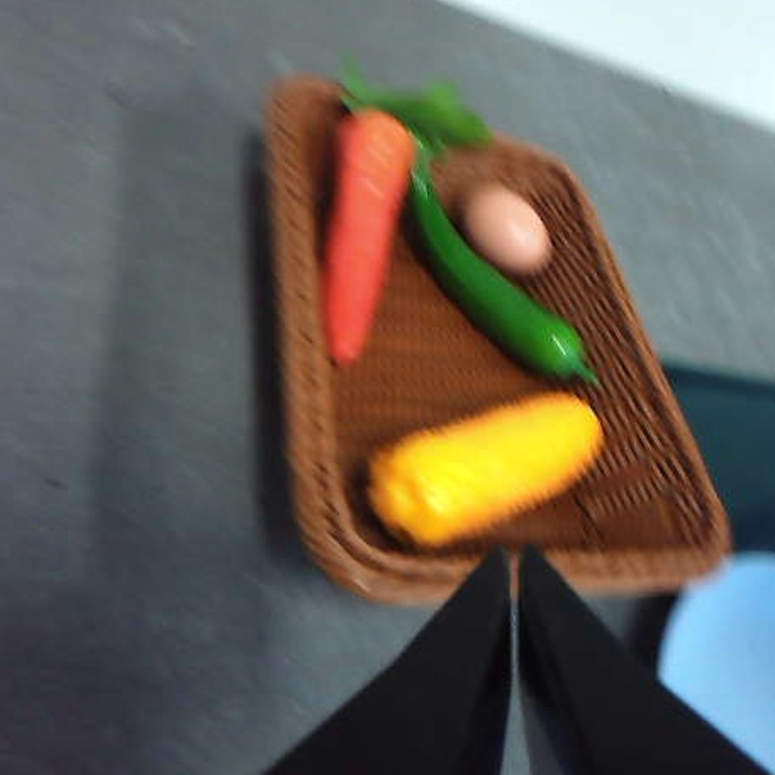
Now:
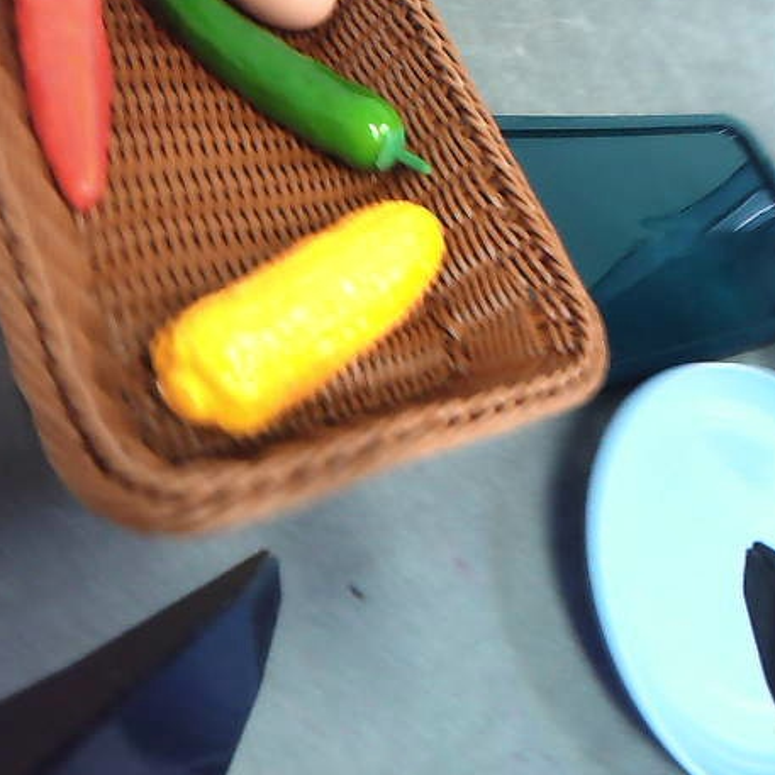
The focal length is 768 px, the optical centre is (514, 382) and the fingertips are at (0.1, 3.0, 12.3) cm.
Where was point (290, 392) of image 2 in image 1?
[467, 520]
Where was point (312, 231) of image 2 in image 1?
[503, 407]
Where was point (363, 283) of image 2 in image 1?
[537, 450]
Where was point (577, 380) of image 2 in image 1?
[700, 559]
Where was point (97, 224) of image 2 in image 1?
[347, 376]
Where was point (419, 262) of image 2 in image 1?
[582, 444]
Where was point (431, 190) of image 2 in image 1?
[597, 399]
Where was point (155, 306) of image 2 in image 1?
[372, 440]
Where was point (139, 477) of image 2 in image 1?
[358, 545]
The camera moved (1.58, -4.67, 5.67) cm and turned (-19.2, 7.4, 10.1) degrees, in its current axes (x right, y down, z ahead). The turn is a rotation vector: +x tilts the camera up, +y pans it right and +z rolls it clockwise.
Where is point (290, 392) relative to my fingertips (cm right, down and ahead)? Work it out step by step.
Same point in image 1: (467, 520)
Lens distortion: small
Without the rotation = (467, 520) rotated by (19.2, -7.4, -10.1) degrees = (369, 276)
Shift in y = 276 - 392 = -116 px
Pixels from centre = 276 - 382 = -106 px
Depth = (focal length × move down - pixels from centre × move ahead) / shift = (768 × (-4.67) - (-106) × 5.67) / (-116) = (-3586.56 - (-601.02)) / (-116) = -2985.54 / (-116) = 25.7 cm
Right of the camera = (x - centre x) × depth / focal length = (290 - 514) × 25.7 / 768 = -7.5 cm
Down from the camera = (y - centre y) × depth / focal length = (392 - 382) × 25.7 / 768 = 0.3 cm
Offset = (right, down, depth) - fingertips = (-7.5, 0.3, 25.7) - (0.1, 3.0, 12.3) = (-7.6, -2.7, 13.4) cm
Between the fingers? no
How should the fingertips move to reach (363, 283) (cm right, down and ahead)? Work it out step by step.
Same point in image 1: (537, 450)
Lens distortion: small
Without the rotation = (537, 450) rotated by (19.2, -7.4, -10.1) degrees = (425, 193)
Shift in y = 193 - 283 = -90 px
Pixels from centre = 193 - 382 = -189 px
Depth = (focal length × move down - pixels from centre × move ahead) / shift = (768 × (-4.67) - (-189) × 5.67) / (-90) = (-3586.56 - (-1071.63)) / (-90) = -2514.93 / (-90) = 27.9 cm
Right of the camera = (x - centre x) × depth / focal length = (363 - 514) × 27.9 / 768 = -5.5 cm
Down from the camera = (y - centre y) × depth / focal length = (283 - 382) × 27.9 / 768 = -3.6 cm
Offset = (right, down, depth) - fingertips = (-5.5, -3.6, 27.9) - (0.1, 3.0, 12.3) = (-5.6, -6.6, 15.6) cm
Between the fingers? no
